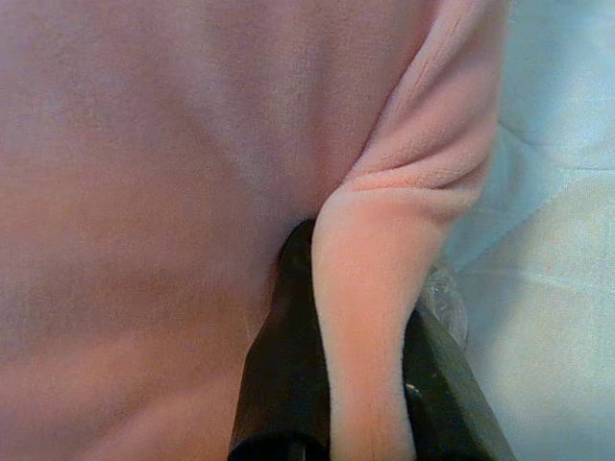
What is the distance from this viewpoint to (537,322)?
0.413 feet

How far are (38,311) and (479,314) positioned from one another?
4.87 inches

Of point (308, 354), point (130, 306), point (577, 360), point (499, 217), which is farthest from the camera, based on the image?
point (499, 217)

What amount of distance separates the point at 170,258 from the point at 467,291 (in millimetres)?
103

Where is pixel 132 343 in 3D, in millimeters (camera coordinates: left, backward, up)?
(36, -81, -24)

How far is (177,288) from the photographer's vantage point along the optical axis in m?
0.080

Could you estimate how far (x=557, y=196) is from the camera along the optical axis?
0.470ft

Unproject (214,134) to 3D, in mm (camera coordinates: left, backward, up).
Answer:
(17, -71, 17)

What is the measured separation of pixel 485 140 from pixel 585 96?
4.50 inches

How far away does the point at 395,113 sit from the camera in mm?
78

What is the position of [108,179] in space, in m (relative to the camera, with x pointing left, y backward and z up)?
(0.034, -0.066, 0.008)

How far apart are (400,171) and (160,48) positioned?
48 millimetres

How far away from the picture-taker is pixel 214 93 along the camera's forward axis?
0.221ft

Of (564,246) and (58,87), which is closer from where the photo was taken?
(58,87)

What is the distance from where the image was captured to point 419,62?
0.245 ft

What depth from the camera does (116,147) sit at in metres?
0.065

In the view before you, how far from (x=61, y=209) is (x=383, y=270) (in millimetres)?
54

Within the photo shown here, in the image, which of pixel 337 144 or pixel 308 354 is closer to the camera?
pixel 308 354

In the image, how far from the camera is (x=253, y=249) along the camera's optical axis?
0.285 feet

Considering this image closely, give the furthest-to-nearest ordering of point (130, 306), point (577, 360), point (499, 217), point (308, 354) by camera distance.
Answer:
point (499, 217)
point (577, 360)
point (130, 306)
point (308, 354)

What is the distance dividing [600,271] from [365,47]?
0.112 metres

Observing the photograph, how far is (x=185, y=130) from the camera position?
6.9cm
